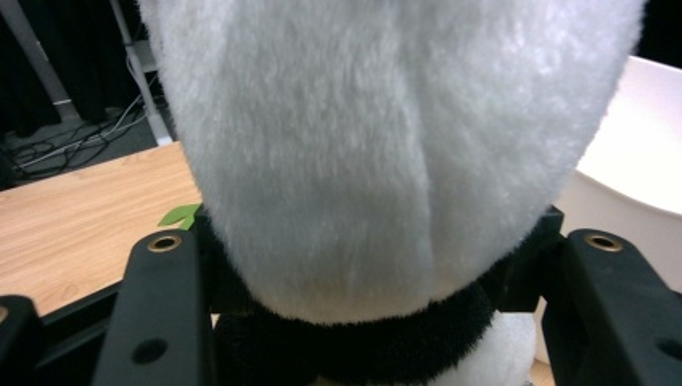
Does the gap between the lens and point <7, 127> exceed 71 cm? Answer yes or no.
Yes.
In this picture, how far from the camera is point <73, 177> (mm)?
390 mm.
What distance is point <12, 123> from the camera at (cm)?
161.0 cm.
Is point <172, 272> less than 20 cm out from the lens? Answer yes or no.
Yes.
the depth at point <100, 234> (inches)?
12.8 in.
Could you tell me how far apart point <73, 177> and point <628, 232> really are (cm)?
49.0 cm.
